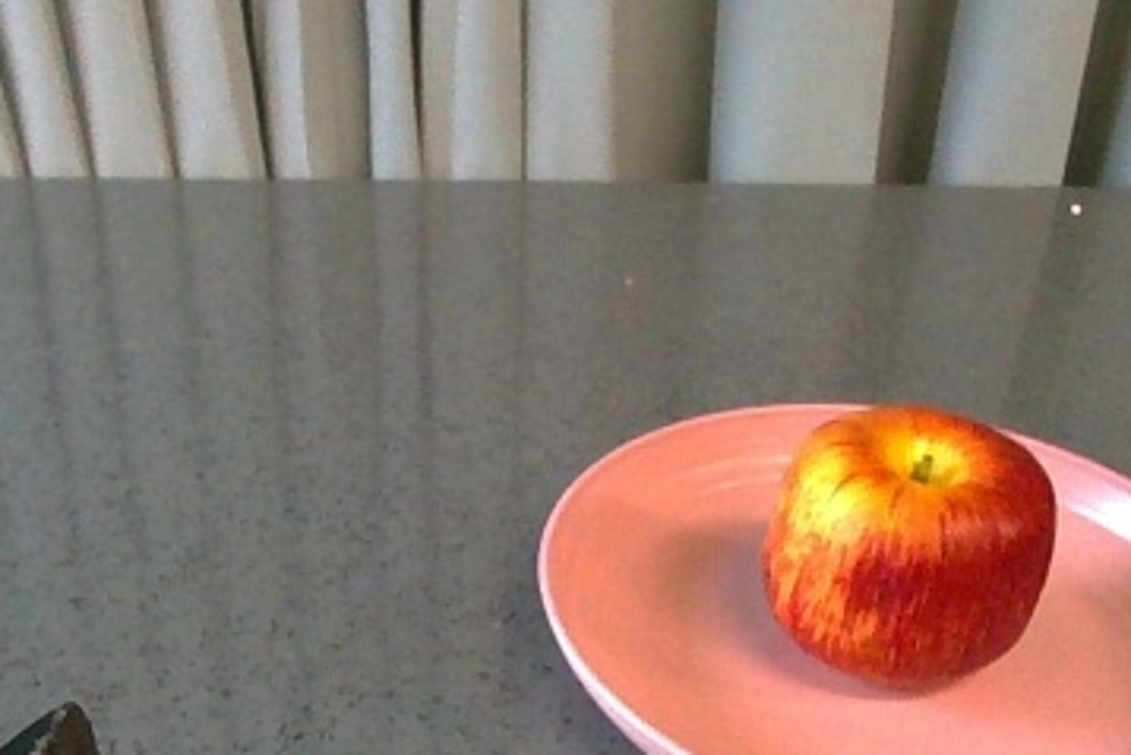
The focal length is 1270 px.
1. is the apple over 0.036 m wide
Yes.
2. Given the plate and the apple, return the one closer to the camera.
apple
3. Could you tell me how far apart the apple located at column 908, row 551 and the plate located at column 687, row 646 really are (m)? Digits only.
0.074
